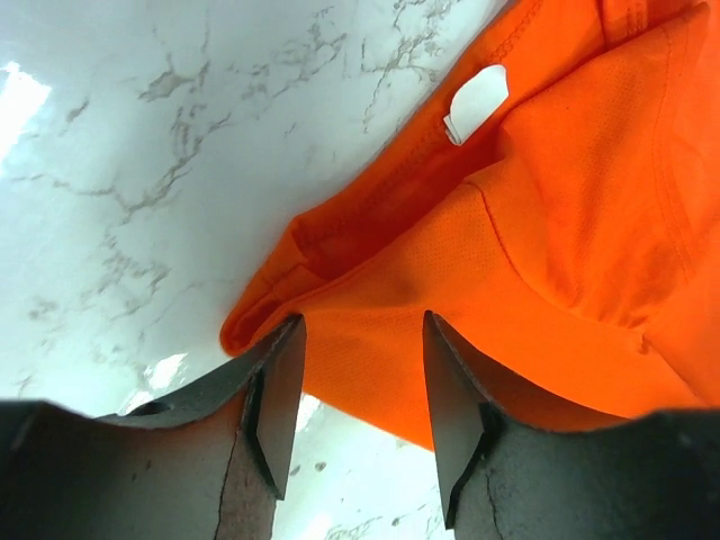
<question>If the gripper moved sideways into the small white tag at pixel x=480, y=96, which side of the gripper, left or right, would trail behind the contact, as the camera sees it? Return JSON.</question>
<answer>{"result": "left"}</answer>
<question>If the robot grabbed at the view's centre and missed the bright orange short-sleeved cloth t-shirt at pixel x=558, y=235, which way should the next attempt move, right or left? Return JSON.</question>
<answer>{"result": "right"}</answer>
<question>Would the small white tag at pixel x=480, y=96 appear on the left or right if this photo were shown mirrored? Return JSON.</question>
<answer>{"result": "left"}</answer>
